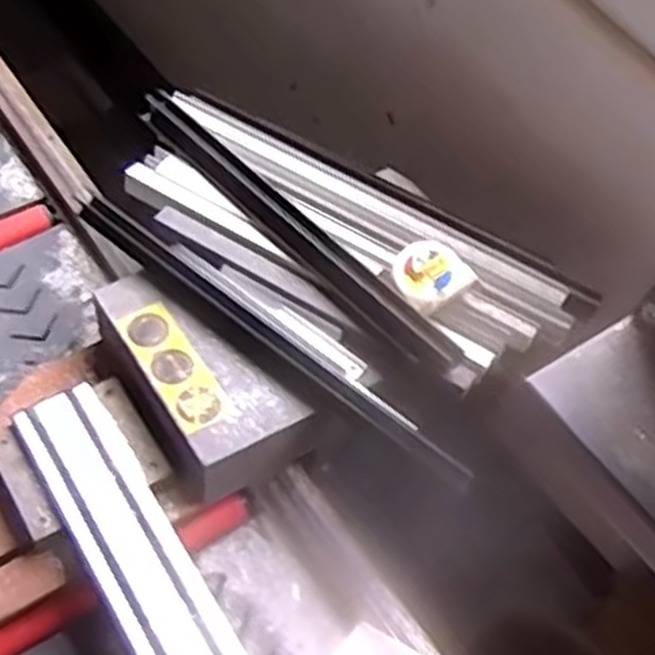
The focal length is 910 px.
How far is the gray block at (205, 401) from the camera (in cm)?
87.9
